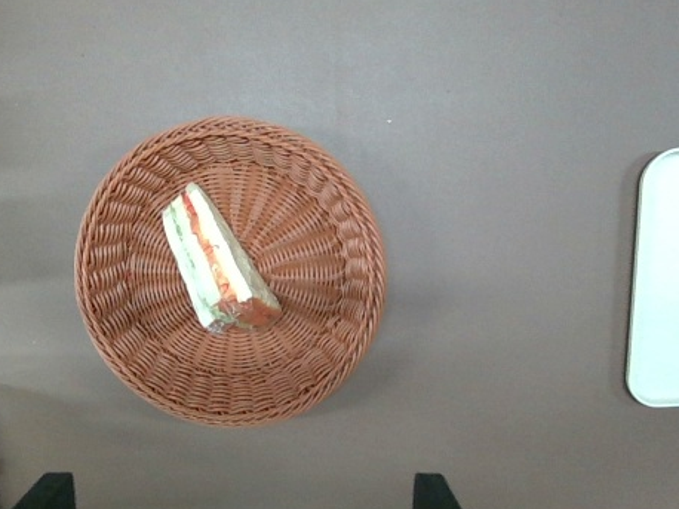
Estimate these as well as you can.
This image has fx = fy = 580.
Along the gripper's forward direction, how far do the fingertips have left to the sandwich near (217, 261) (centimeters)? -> 33.8
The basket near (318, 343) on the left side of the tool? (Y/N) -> N
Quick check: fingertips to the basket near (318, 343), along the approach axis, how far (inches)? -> 16.4
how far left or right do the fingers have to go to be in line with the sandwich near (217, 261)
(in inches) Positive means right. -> -2.0
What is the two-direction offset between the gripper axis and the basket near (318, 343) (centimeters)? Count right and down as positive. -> [4.1, 6.3]
